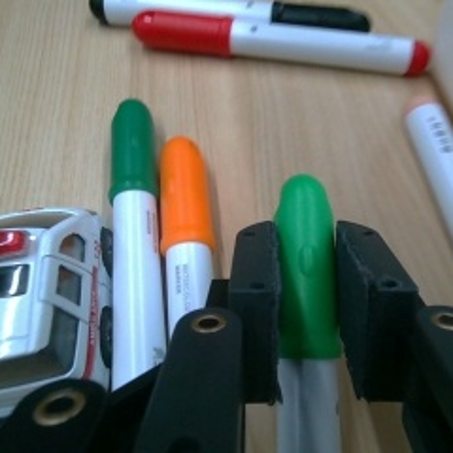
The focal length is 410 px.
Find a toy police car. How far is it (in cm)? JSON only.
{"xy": [8, 333], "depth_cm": 8.8}
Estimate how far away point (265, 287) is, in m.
0.074
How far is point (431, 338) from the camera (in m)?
0.065
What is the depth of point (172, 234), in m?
0.128
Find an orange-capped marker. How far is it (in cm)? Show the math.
Location: (187, 231)
Edges: (161, 235), (214, 235)
Size in the image = 214 - 161 = 53 px
True size ≈ 1.7 cm
Distance = focal length * true size / size in the image = 410 * 1.7 / 53 = 13.2 cm
